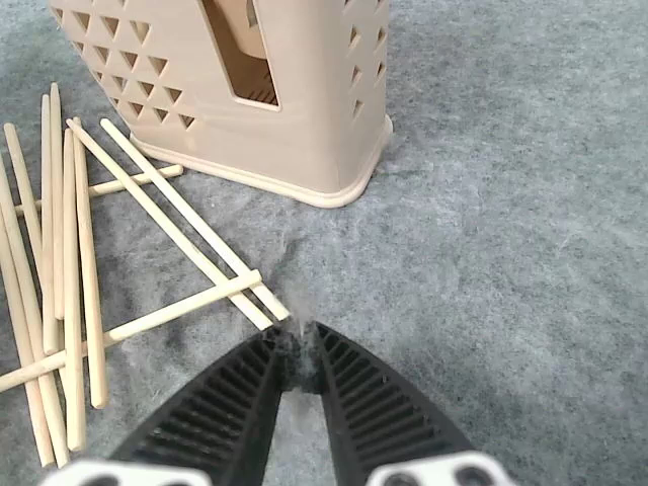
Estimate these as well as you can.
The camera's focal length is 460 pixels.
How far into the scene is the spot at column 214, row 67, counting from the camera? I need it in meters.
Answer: I'd estimate 0.186 meters.
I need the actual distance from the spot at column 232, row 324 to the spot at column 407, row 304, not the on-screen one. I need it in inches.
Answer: It's about 3.0 inches.
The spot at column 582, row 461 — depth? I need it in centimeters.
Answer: Roughly 15.5 centimeters.
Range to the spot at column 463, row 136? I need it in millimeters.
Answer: Roughly 243 millimeters.
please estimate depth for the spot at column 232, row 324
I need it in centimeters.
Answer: 19.6 centimeters or so.
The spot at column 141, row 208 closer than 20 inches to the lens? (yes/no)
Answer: yes
